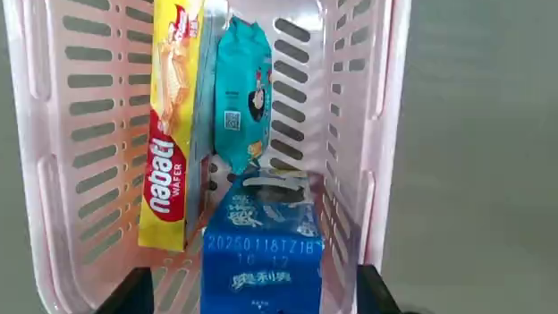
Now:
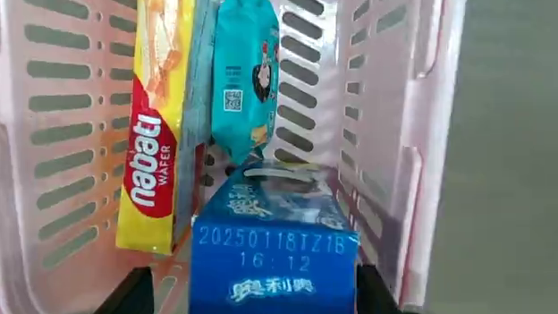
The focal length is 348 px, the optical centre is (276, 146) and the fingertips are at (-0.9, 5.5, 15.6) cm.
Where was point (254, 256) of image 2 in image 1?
[247, 256]
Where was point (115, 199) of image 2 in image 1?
[135, 205]
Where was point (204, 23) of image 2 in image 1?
[207, 61]
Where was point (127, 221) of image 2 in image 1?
[147, 224]
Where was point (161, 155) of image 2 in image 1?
[174, 171]
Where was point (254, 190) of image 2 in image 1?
[250, 200]
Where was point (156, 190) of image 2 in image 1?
[171, 199]
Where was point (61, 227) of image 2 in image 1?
[95, 231]
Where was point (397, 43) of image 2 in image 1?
[360, 86]
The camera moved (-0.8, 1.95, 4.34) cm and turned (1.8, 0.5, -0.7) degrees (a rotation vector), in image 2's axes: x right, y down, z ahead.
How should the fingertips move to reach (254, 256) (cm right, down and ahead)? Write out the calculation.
In image 1: (247, 256)
Lens distortion: small, but the point shifts too little to triangulate reliably
Estimated depth ≈ 11.9 cm
Right of the camera = (x − centre x) × depth / focal length = (254 − 276) × 11.9 / 348 = -0.8 cm
Down from the camera = (y − centre y) × depth / focal length = (256 − 146) × 11.9 / 348 = 3.8 cm
Offset = (right, down, depth) − fingertips = (-0.8, 3.8, 11.9) − (-0.9, 5.5, 15.6) = (0.1, -1.7, -3.7) cm
If I closed now, would that point be between the fingertips? no
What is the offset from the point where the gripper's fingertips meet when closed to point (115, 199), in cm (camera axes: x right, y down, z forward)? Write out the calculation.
In image 1: (135, 205)
Lens distortion: small
With the camera's turn undone = (135, 205) rotated by (-1.8, -0.5, 0.7) degrees = (130, 215)
Disparity in y = 215 − 199 = 16 px
Pixels from centre = 215 − 146 = 69 px
Depth = (focal length × move down − pixels from centre × move ahead) / disparity = (348 × 1.95 − 69 × 4.34) / 16 = (678.6 − 299.46) / 16 = 379.14 / 16 = 23.7 cm
Right of the camera = (x − centre x) × depth / focal length = (115 − 276) × 23.7 / 348 = -11.0 cm
Down from the camera = (y − centre y) × depth / focal length = (199 − 146) × 23.7 / 348 = 3.6 cm
Offset = (right, down, depth) − fingertips = (-11.0, 3.6, 23.7) − (-0.9, 5.5, 15.6) = (-10.1, -1.9, 8.1) cm
If I closed now, would that point be between the fingertips? no
